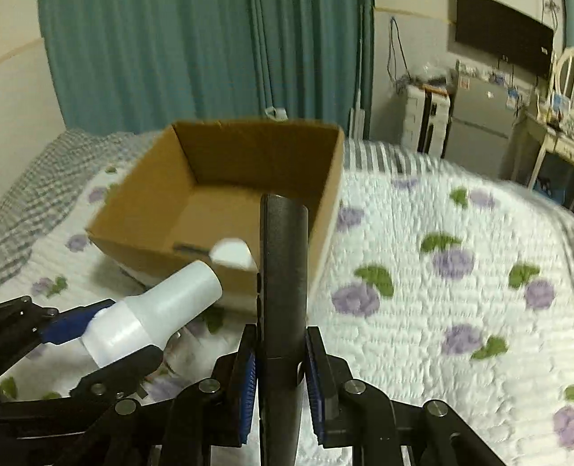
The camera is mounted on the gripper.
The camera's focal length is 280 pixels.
From this vantage point, how far off is the spot at pixel [210, 437]? -> about 58 millimeters
Please give distance of the spot at pixel [407, 93] from the spot at pixel [205, 247]. -> about 1501 millimeters
Measure the straight-line distance from the spot at pixel [115, 292] to the spot at pixel [351, 409]. -> about 326 millimeters
Estimate the distance that separates the spot at pixel [382, 300] and the spot at pixel [382, 353]. -> about 56 millimeters
Which of the two, the spot at pixel [382, 300] or the spot at pixel [407, 93], is further from the camera? -> the spot at pixel [407, 93]
From this vantage point, how far off is the spot at pixel [115, 292]? -> about 292 millimeters
